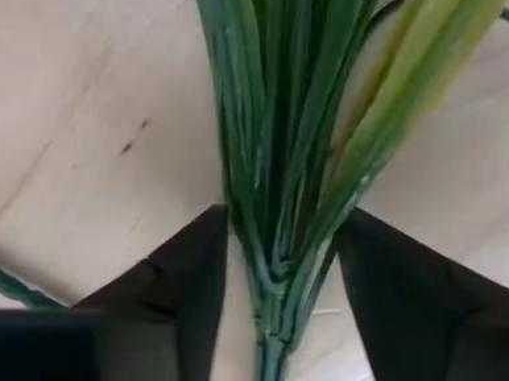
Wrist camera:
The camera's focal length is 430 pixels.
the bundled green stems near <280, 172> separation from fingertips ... 2.1 cm
